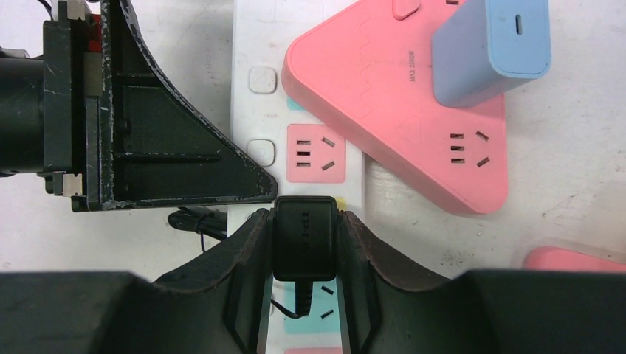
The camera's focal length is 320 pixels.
Input: Guess how far point (x=424, y=70) is from the lens. [centimetres]
Output: 16.5 centimetres
Input: Guess how far point (x=400, y=212) is from the lens. [centimetres]
Output: 20.7 centimetres
Input: Depth reading at point (x=353, y=336) (centimetres)?
Output: 9.9 centimetres
Input: Does point (x=283, y=287) fall at a range of less than 40 centimetres from the camera?
Output: Yes
Input: For point (x=613, y=152) and point (x=112, y=127), which is farther from the camera?
Output: Point (x=613, y=152)
